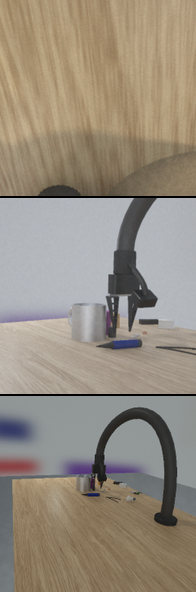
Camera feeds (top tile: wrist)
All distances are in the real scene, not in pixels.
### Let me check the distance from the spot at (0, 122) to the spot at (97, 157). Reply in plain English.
The estimated distance from the spot at (97, 157) to the spot at (0, 122) is 43 mm.

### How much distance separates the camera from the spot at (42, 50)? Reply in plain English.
The picture puts the spot at (42, 50) at a depth of 104 mm.

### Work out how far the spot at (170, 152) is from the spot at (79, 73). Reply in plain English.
Measured in 3D, the distance from the spot at (170, 152) to the spot at (79, 73) is 54 mm.

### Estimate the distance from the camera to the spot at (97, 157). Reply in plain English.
The depth of the spot at (97, 157) is 132 mm.

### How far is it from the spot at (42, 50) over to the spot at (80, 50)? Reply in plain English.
From the spot at (42, 50) to the spot at (80, 50) it is 13 mm.

